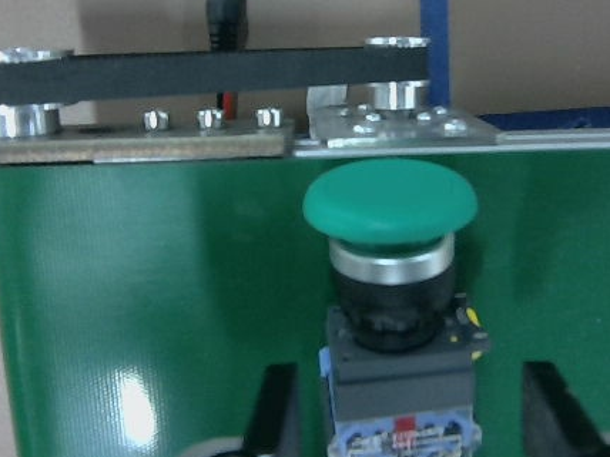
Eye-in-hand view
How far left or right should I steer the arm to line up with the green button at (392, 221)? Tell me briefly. 0.4 centimeters left, approximately.
